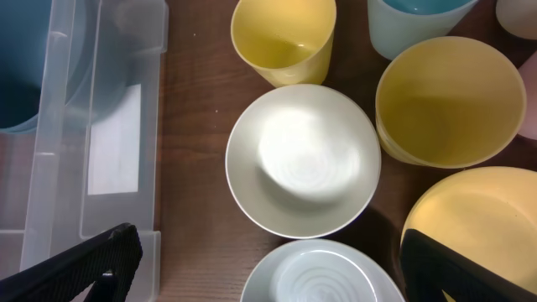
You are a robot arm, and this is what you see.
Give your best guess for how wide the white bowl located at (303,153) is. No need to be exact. About 12 cm
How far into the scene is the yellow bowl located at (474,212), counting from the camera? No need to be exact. About 21 cm
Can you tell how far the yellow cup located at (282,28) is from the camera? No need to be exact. About 24 cm
